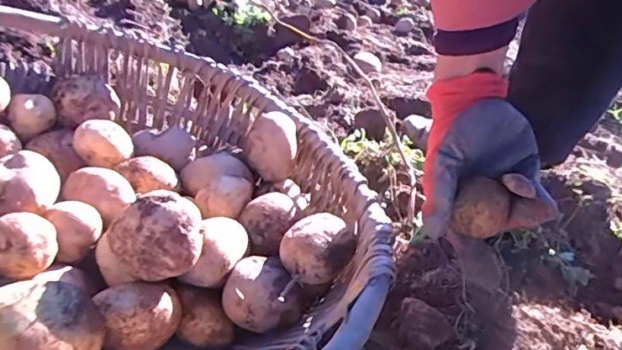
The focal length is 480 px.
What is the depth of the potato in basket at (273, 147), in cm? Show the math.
Edge pixels: (273, 111), (273, 183)
True size ~ 7.7 cm
Size in the image = 183 - 111 = 72 px
Distance from the camera = focal length * true size / size in the image = 480 * 7.7 / 72 = 51.3 cm
